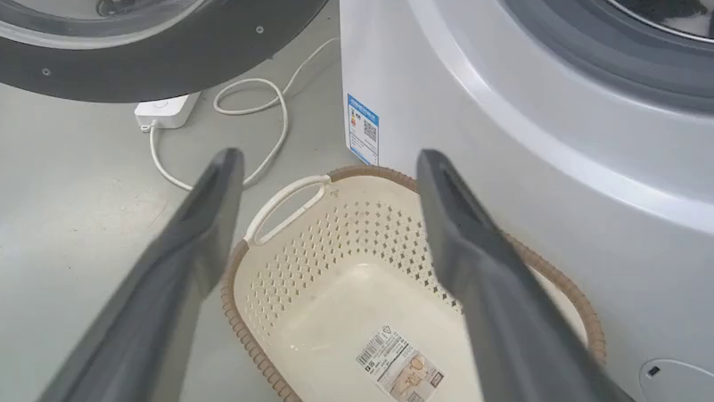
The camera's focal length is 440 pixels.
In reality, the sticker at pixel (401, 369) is 55 millimetres wide.
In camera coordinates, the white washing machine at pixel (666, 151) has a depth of 298 millimetres.
